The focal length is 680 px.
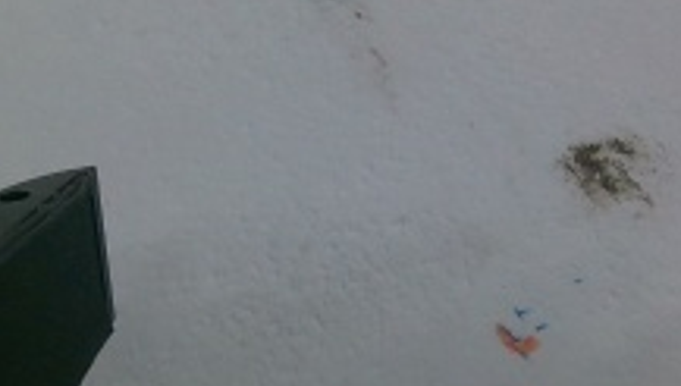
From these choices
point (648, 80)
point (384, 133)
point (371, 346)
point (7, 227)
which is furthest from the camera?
point (648, 80)

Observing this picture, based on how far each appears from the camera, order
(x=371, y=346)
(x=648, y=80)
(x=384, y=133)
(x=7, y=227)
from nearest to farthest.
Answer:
1. (x=7, y=227)
2. (x=371, y=346)
3. (x=384, y=133)
4. (x=648, y=80)

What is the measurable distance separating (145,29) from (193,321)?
0.08 m

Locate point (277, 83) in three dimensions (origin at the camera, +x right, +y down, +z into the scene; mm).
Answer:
(-15, -27, 166)

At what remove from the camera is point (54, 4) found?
0.558 ft

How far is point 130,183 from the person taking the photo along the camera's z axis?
14.6 centimetres

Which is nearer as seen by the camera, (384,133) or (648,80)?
(384,133)

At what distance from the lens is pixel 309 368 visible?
5.11 inches

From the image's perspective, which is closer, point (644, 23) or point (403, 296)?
point (403, 296)

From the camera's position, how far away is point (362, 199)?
0.496 ft

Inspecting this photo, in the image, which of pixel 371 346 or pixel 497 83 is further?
pixel 497 83

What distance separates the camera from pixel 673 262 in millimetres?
153

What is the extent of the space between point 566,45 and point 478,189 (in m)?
0.06

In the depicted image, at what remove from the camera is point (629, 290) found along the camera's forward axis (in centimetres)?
14.8

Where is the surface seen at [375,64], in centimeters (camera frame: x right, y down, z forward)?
(0.9, -3.3, 17.4)

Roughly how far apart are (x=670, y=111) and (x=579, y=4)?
0.04 m

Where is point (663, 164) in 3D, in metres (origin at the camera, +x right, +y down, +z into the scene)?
(0.082, -0.007, 0.169)

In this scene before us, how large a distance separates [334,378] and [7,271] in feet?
0.24

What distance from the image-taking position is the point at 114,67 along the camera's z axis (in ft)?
0.53

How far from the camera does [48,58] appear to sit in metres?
0.16

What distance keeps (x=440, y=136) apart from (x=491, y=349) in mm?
53

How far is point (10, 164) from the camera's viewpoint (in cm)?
14.4

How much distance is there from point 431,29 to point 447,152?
0.04 metres
